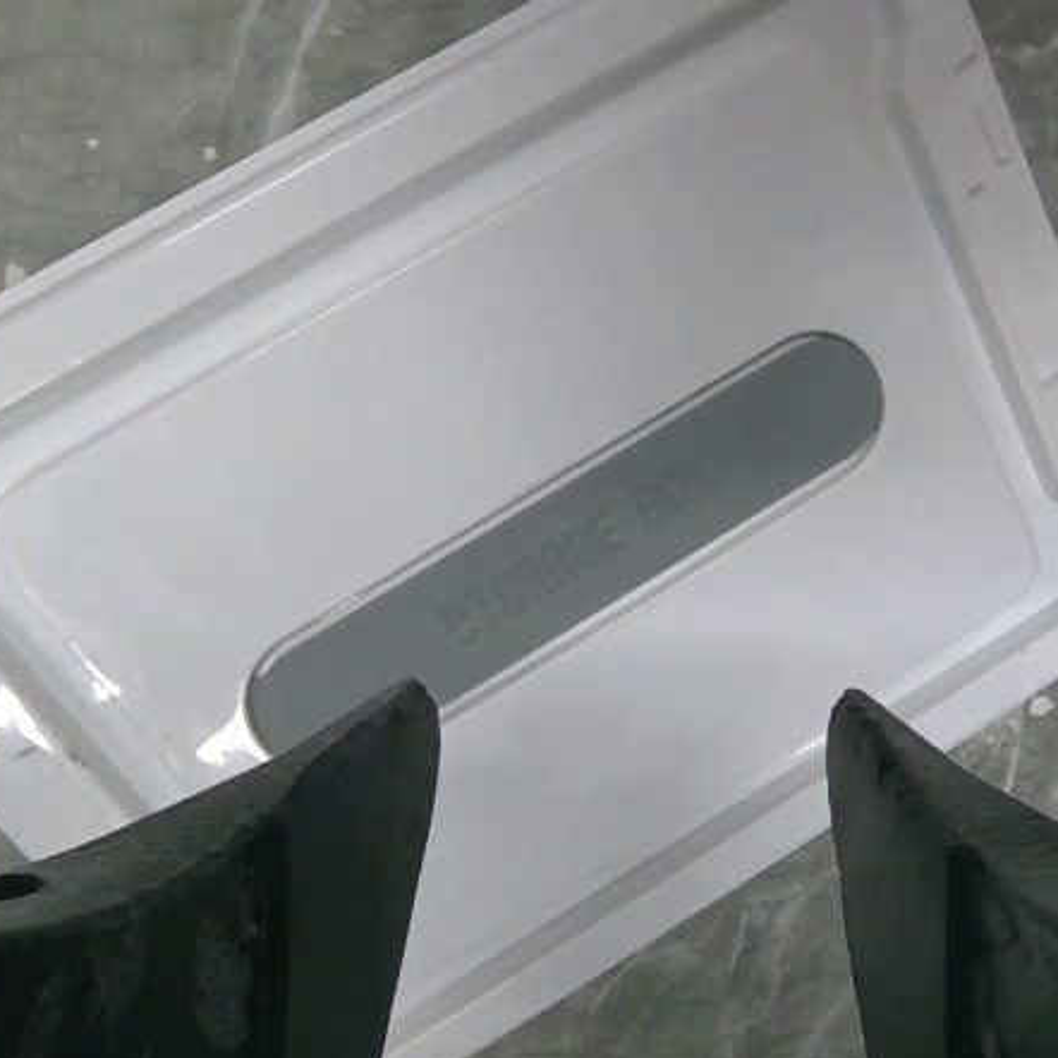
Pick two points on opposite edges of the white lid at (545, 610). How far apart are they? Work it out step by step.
Physical span ≈ 22.3 cm
Edges: (286, 140), (706, 903)
Span in the image = √((706 − 286)² + (903 − 140)²) = 871 px
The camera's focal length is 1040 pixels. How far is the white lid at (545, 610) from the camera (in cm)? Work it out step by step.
Depth = focal length × physical span / span in the image = 1040 × 22.3 / 871 = 26.6 cm
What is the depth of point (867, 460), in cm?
27.7
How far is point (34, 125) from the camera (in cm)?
21.1
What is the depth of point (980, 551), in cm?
29.2
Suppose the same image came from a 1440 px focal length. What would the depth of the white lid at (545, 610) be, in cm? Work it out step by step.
Depth = focal length × physical span / span in the image = 1440 × 22.3 / 871 = 36.9 cm
